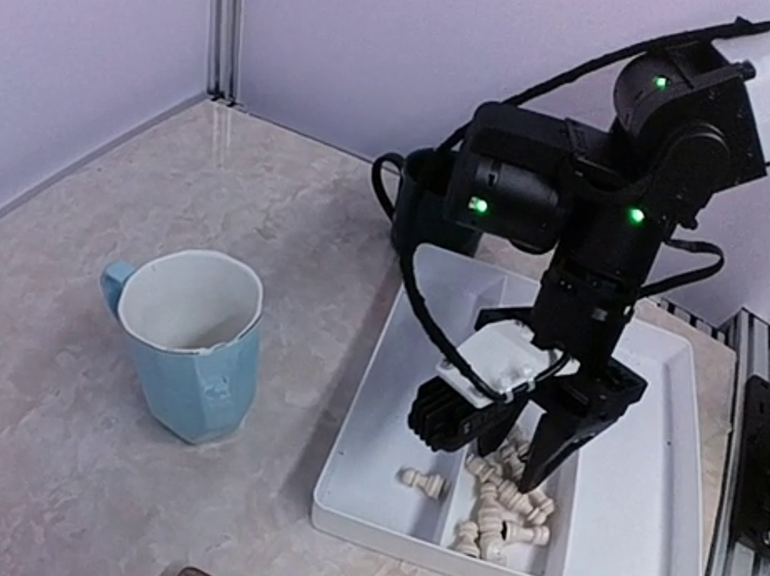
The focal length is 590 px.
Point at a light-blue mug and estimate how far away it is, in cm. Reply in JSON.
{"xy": [189, 307], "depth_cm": 36.4}
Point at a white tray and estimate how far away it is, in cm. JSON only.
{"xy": [622, 560], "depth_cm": 37.1}
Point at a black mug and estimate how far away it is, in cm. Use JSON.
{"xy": [425, 227], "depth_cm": 50.1}
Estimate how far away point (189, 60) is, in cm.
68.8
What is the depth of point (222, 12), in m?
0.670
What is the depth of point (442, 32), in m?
0.576
